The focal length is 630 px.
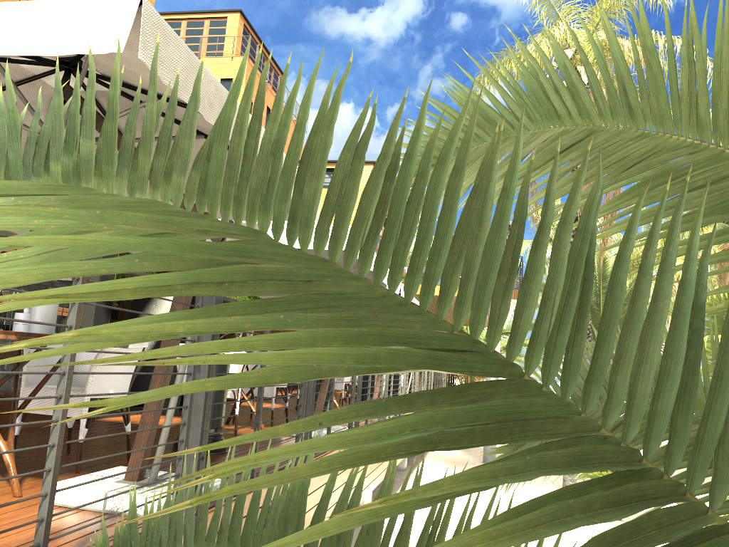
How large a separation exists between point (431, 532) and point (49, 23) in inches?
80.0

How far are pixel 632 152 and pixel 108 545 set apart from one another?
1516 millimetres

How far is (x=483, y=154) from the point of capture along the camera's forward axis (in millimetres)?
1757

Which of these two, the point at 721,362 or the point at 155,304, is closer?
the point at 721,362

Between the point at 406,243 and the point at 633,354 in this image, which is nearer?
the point at 633,354

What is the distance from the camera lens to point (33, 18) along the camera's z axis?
7.08 ft

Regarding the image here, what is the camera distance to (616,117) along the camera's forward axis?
4.51 ft

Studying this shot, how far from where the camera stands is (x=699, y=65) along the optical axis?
118 centimetres

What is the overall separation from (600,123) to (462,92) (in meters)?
0.49

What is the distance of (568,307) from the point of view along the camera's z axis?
557mm

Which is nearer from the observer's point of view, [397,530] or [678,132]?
[678,132]

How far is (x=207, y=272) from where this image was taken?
481mm

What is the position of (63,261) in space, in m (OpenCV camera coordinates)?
(-0.27, 0.00, 0.56)

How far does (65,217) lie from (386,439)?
1.13 ft

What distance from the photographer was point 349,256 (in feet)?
2.02

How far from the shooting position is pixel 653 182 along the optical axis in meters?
1.19

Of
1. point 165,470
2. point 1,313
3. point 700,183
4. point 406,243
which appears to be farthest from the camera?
point 165,470

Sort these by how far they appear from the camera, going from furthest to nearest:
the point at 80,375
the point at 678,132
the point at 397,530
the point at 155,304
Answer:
the point at 397,530
the point at 155,304
the point at 80,375
the point at 678,132

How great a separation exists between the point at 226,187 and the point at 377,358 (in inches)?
14.4

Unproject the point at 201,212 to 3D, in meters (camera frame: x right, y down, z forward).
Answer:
(-0.18, -0.05, 0.70)

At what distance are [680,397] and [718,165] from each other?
0.77 meters

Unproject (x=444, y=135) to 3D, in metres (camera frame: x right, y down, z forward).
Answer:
(0.25, -0.39, 1.94)

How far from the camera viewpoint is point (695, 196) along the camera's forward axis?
1091mm
